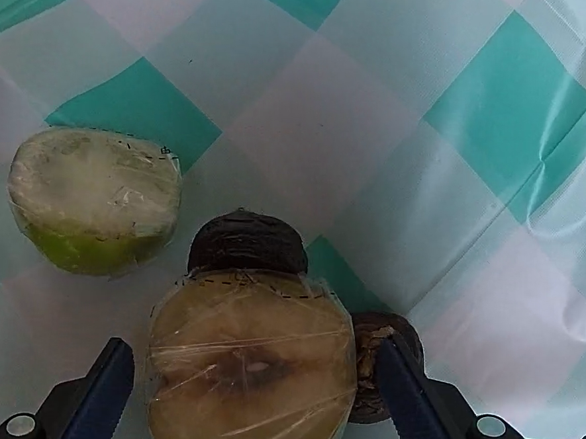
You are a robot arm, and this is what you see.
> If the arm must approach the dark wrinkled fruit at (236,240) from the side without crossing over the pale cut fruit at (96,199) in the image, should it come from the left or right?
Right.
> Imagine arms parked at each side of the frame. Which arm, left or right, would need to stretch more to reach the pale cut fruit at (96,199)?
Right.
